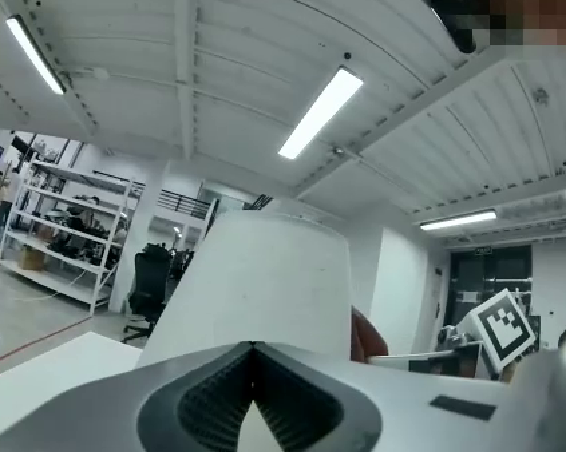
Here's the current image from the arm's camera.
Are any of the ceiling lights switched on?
Yes, the long lights on the ceiling are lit.
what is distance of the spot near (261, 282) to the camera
about 0.13 m
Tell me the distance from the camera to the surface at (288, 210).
about 5.00 m
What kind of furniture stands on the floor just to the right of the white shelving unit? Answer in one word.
Chair
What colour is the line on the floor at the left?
Red
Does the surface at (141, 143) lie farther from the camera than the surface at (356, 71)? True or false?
true
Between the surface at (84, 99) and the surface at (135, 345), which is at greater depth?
the surface at (84, 99)
